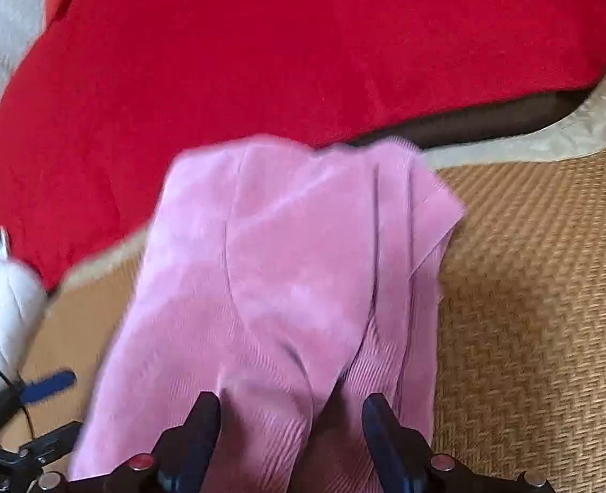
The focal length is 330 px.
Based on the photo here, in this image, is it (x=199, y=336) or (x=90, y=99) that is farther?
(x=90, y=99)

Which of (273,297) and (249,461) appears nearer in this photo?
(249,461)

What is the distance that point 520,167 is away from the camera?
217 mm

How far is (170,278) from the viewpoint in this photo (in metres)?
0.18

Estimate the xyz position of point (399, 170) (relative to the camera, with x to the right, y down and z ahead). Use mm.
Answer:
(55, -45, 180)

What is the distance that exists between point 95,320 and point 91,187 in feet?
0.84

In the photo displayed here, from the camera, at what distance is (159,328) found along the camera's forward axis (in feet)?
0.51

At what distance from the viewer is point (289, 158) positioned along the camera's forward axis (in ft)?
0.70

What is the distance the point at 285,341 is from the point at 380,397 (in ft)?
0.16

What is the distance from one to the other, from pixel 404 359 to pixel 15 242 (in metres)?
0.93

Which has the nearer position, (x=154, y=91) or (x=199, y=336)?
(x=199, y=336)

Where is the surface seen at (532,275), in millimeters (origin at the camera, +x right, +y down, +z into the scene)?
(134, 10, 158)

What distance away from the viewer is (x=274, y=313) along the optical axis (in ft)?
0.47

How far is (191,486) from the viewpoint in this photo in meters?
0.07

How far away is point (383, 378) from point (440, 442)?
0.175 ft

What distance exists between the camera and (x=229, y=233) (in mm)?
182

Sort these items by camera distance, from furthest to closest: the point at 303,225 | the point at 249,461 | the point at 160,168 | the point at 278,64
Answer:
the point at 160,168 > the point at 278,64 > the point at 303,225 > the point at 249,461

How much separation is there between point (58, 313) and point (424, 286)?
545 mm

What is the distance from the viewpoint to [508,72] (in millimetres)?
230

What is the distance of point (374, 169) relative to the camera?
0.598 feet

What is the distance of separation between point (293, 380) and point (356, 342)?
29mm

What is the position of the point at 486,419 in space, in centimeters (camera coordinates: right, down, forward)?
(9.1, 7.8, 12.4)

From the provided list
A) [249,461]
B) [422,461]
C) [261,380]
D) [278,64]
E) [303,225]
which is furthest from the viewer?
[278,64]
